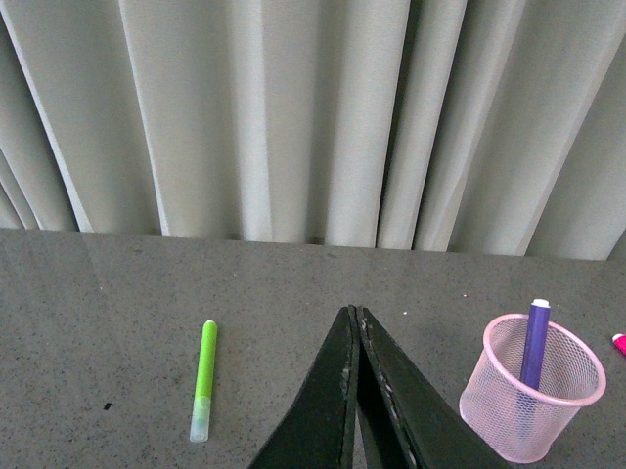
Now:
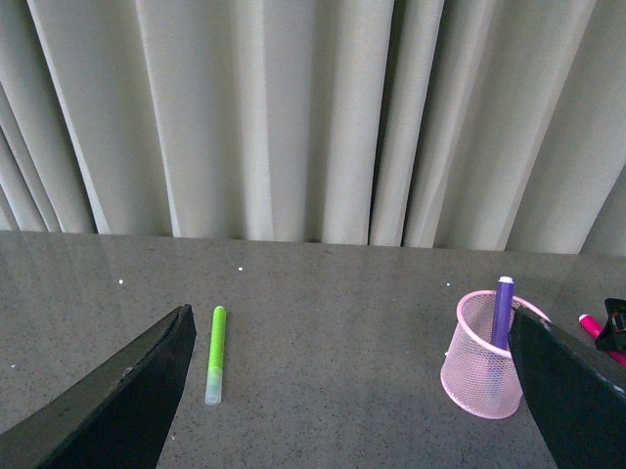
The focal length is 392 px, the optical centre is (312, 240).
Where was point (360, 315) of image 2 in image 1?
hidden
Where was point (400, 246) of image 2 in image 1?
[411, 249]
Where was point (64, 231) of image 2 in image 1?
[42, 228]
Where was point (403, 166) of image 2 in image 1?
[418, 162]
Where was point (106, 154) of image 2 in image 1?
[85, 145]
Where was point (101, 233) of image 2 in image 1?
[82, 230]
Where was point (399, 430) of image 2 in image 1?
out of view
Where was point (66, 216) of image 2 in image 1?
[43, 212]
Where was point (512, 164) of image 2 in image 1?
[539, 162]
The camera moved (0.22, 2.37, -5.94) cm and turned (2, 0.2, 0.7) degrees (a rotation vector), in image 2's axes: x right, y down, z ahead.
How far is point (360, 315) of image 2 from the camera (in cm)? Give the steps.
In image 1: hidden, so can't triangulate
Depth by eye ≈ 51.4 cm
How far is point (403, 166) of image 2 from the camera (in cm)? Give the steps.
In image 1: (418, 162)
Lens distortion: small
With the camera's turn undone = (418, 162) rotated by (-2, -0.2, -0.7) degrees = (415, 175)
Parallax in x = 415 - 403 = 12 px
Pixels from centre = 415 - 312 = 103 px
Depth = (focal length * move right - pixels from centre * move ahead) / parallax = (392 * 0.22 - 103 * (-5.94)) / 12 = (86.24 - (-611.82)) / 12 = 698.06 / 12 = 58.2 cm
